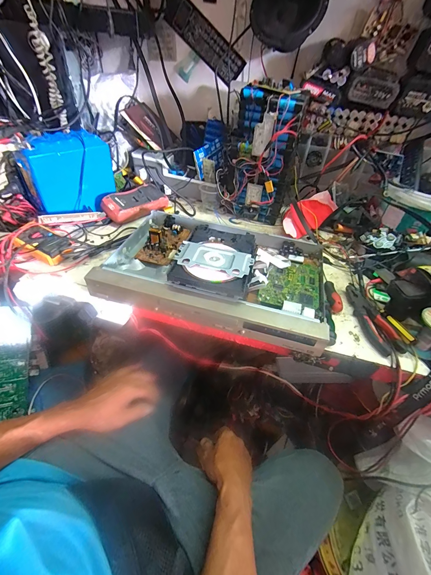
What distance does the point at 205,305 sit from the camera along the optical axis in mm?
444

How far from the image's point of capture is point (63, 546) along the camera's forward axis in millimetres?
289

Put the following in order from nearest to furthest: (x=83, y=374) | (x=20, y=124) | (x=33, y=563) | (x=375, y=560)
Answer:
(x=33, y=563) < (x=375, y=560) < (x=20, y=124) < (x=83, y=374)

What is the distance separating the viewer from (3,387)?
658 millimetres

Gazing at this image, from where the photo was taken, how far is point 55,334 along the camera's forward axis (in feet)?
2.513

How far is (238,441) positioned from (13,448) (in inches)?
14.57

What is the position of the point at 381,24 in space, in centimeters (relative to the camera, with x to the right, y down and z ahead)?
(35.4, -56.3, 57.6)

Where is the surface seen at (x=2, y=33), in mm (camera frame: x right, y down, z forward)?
(-522, -623, 660)

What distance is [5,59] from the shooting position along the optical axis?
68.1cm

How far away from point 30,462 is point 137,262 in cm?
37.7

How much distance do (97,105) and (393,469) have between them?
3.643 feet

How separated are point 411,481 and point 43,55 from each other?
1157 millimetres

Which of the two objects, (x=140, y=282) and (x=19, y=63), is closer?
(x=140, y=282)

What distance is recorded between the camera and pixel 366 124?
66.5cm

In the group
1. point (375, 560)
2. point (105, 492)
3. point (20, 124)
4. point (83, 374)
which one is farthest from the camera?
point (83, 374)

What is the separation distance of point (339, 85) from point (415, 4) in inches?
7.21

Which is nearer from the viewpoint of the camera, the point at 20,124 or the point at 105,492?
the point at 105,492

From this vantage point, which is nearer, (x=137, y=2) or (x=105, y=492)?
(x=105, y=492)

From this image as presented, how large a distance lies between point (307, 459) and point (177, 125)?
0.951 meters

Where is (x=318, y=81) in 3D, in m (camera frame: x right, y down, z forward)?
(0.240, -0.481, 0.630)

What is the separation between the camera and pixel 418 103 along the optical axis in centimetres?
61.2

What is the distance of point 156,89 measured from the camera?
784 mm

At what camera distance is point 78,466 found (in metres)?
0.429
